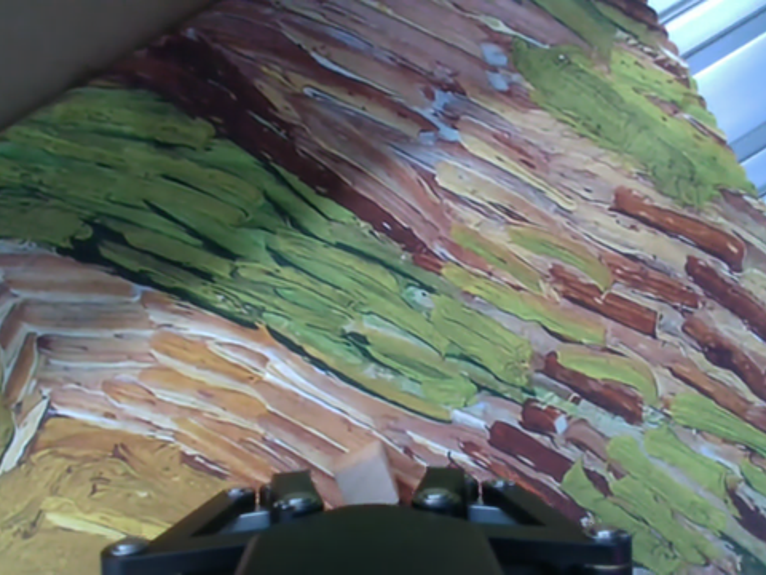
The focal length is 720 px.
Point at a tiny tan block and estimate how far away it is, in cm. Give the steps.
Pixel: (363, 471)
Edges: (340, 488), (390, 471)
Apparent span = √((390 − 340)² + (488 − 471)²) = 53 px
Physical span ≈ 2.0 cm
Distance from the camera = focal length × physical span ÷ apparent span = 720 × 2.0 ÷ 53 = 27.2 cm
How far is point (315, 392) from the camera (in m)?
0.284
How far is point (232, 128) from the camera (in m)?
0.280
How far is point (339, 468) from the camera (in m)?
0.279
